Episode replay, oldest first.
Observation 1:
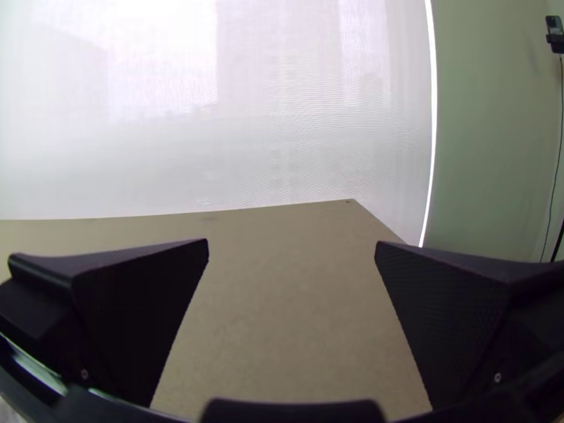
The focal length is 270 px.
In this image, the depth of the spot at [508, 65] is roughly 36.5 cm.
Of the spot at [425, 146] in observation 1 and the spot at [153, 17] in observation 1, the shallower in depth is the spot at [153, 17] in observation 1.
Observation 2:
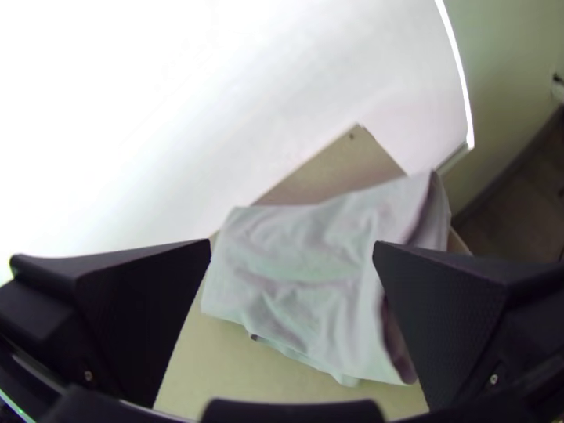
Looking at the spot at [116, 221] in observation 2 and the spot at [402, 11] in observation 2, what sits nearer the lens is the spot at [402, 11] in observation 2.
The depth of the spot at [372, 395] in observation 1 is 16.9 cm.
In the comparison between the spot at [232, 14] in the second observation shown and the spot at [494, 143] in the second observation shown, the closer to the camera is the spot at [232, 14] in the second observation shown.
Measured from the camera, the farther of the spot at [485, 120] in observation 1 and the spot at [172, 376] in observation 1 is the spot at [485, 120] in observation 1.
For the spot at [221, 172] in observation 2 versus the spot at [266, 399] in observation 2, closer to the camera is the spot at [266, 399] in observation 2.
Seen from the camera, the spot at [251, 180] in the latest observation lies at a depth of 46.4 cm.
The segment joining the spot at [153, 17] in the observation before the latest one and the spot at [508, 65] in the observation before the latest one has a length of 80.3 cm.
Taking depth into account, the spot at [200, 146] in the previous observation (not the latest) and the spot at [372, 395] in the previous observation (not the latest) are 53.1 cm apart.
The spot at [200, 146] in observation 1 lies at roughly 54.6 cm from the camera.
